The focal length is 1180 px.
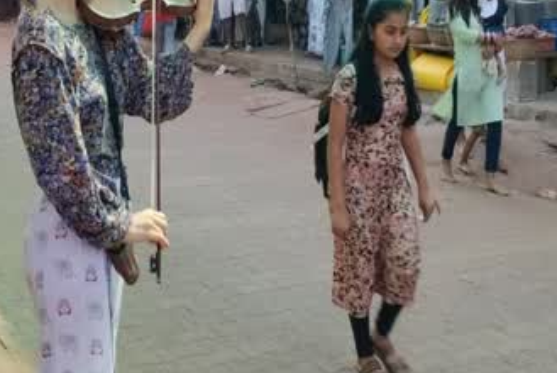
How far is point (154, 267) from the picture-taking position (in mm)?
3467

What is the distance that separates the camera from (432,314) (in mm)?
6232

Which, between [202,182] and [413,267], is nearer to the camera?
[413,267]

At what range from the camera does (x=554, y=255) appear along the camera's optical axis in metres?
7.36

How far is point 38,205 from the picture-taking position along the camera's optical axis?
3155mm

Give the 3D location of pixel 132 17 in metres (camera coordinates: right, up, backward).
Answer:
(-0.40, 0.46, -3.24)

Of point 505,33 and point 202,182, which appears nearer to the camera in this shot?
point 202,182

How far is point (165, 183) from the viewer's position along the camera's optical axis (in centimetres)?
962

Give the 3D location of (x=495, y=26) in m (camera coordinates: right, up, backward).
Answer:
(1.90, 1.40, -10.47)

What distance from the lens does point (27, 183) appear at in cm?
955

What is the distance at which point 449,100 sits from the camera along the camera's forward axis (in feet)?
30.9

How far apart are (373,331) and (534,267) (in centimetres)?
211

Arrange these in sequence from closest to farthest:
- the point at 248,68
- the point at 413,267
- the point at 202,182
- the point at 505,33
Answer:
the point at 413,267 → the point at 202,182 → the point at 505,33 → the point at 248,68

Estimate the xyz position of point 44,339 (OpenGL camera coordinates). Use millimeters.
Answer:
(-628, -411, -3153)

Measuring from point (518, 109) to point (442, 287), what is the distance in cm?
498

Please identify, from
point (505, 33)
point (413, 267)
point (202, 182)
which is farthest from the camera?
point (505, 33)

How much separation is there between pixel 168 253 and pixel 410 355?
2325 millimetres

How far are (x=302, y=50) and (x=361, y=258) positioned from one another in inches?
466

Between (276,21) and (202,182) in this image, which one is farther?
(276,21)

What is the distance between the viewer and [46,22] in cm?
302

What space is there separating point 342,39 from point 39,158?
11.9m

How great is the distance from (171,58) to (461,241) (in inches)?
181

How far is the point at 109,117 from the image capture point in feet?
10.5
